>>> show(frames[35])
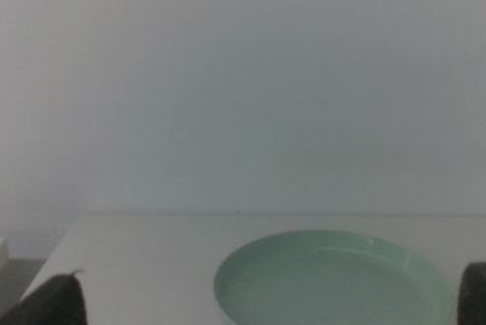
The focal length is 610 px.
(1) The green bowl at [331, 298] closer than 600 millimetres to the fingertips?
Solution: Yes.
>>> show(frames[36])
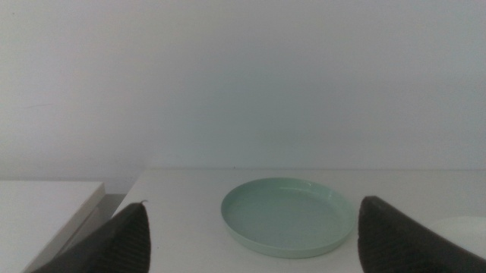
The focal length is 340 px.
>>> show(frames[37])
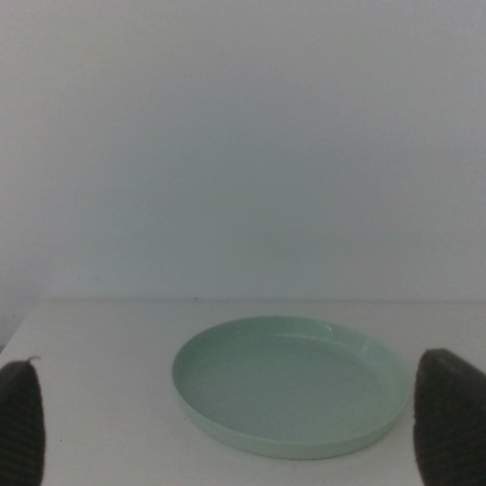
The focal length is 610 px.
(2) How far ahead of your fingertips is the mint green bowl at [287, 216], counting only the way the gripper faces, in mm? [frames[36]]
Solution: 326 millimetres.
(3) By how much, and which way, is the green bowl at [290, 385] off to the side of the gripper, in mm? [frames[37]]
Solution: Right by 64 millimetres.
